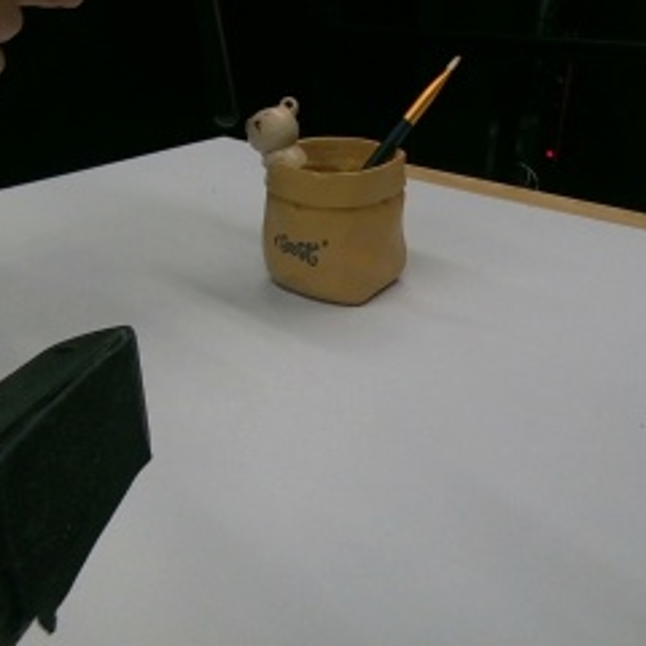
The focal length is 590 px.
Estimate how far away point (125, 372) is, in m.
0.08
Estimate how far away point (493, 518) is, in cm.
20.0
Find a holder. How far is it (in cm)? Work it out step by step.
Position in the image: (335, 219)
Edges: (265, 220), (402, 220)
Apparent size = 402 - 265 = 137 px
Physical size: about 7.7 cm
Distance from the camera = focal length * physical size / apparent size = 590 * 7.7 / 137 = 33.2 cm
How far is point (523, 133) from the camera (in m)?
1.92
